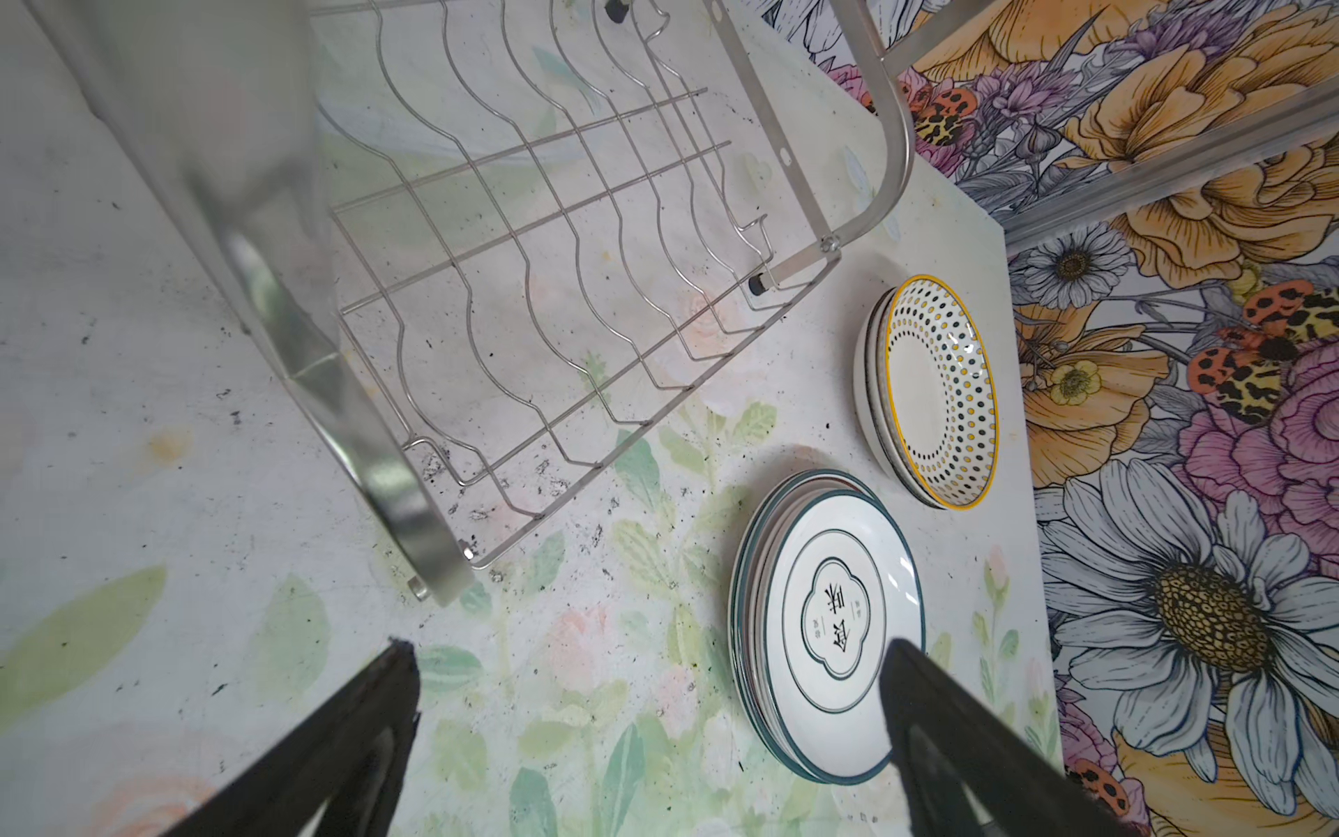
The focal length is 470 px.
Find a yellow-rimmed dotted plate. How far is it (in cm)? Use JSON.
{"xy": [936, 367], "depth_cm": 48.9}
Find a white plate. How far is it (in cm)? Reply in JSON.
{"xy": [839, 742], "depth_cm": 32.1}
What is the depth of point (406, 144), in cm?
26.0
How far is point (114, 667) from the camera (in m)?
0.17
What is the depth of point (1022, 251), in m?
0.76
